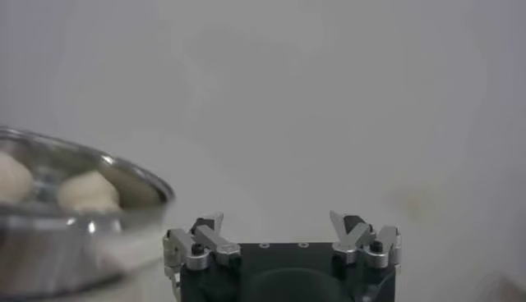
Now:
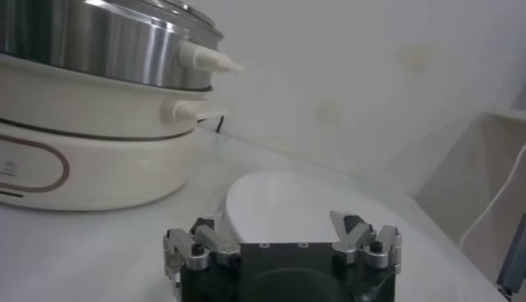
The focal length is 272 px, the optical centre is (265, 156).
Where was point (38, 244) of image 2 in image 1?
out of view
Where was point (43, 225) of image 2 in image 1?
out of view
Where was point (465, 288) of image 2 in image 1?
out of view
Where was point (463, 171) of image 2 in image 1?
out of view
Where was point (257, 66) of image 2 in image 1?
[237, 197]
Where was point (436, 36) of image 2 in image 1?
[427, 180]
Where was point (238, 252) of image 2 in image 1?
on the gripper
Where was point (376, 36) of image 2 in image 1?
[363, 176]
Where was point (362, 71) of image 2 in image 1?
[349, 211]
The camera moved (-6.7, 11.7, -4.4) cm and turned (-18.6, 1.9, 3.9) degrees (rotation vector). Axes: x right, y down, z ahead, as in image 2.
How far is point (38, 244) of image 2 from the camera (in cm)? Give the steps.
Same point in image 1: out of view, so can't triangulate
Depth by eye: about 24.0 cm
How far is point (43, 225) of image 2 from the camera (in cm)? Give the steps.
Same point in image 1: out of view, so can't triangulate
Depth by eye: about 26.2 cm
